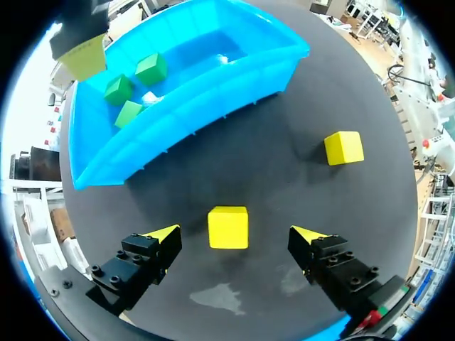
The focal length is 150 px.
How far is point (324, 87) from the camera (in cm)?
14.5
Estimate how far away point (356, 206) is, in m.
0.14
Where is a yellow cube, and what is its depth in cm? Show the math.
Pixel: (228, 220)
Edge pixels: (208, 227), (247, 227)
Size in the image = 247 - 208 = 39 px
True size ≈ 3.0 cm
Distance from the camera = focal length · true size / size in the image = 150 · 3.0 / 39 = 11.5 cm
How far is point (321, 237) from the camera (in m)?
0.07
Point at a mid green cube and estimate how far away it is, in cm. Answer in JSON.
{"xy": [131, 109], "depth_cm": 11.4}
